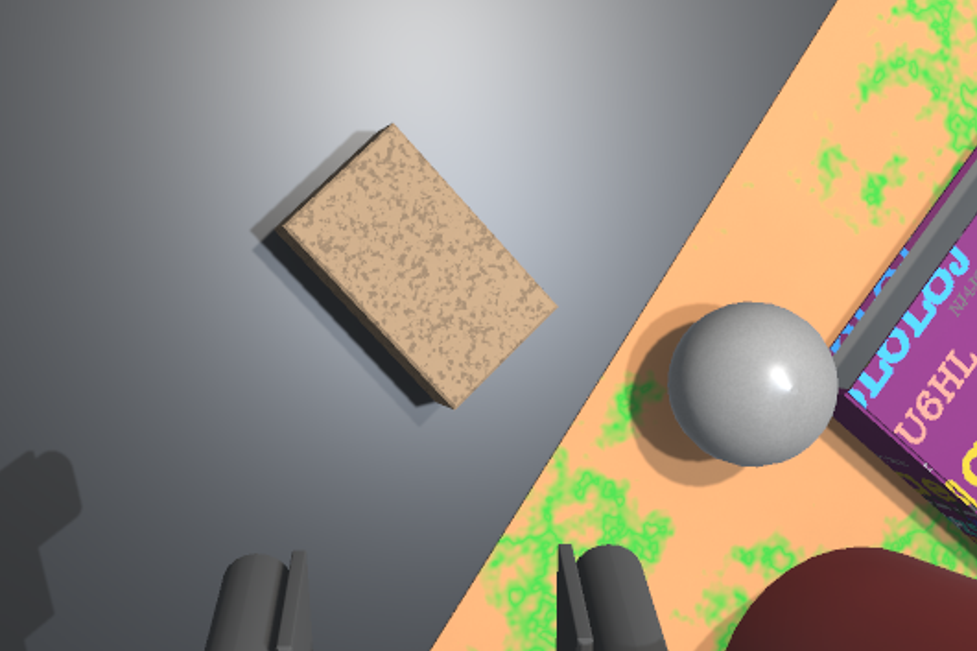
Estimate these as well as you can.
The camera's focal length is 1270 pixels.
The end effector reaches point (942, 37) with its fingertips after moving 150 millimeters right, 25 millimeters up and 247 millimeters forward.
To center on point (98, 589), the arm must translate left.
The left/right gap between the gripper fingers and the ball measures 80 millimeters right.
